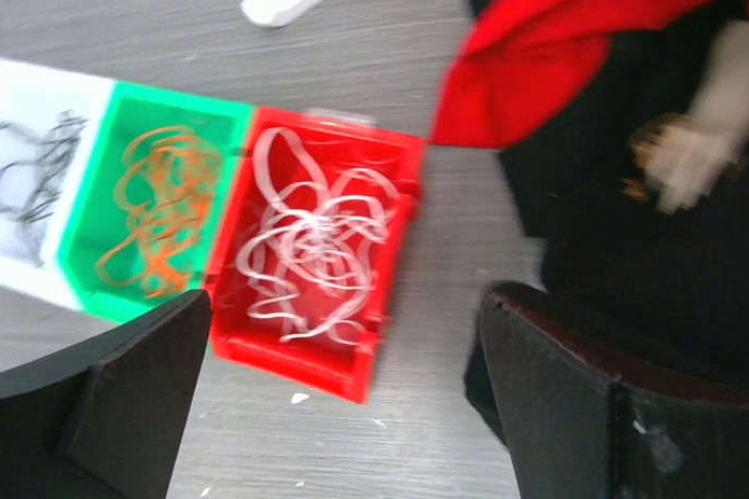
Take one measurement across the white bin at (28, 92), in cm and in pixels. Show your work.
Physical size ≈ 18.6 cm
Opposite edges: (1, 285), (42, 67)
Size in the image = √((42 − 1)² + (285 − 67)²) = 222 px
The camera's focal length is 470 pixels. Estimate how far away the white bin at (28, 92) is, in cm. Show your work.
Distance from the camera = focal length × physical size / size in the image = 470 × 18.6 / 222 = 39.4 cm
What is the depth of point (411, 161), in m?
0.293
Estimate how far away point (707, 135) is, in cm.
27.7
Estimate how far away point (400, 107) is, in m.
0.384
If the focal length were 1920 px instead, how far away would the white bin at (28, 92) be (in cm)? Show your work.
Distance from the camera = focal length × physical size / size in the image = 1920 × 18.6 / 222 = 160.9 cm
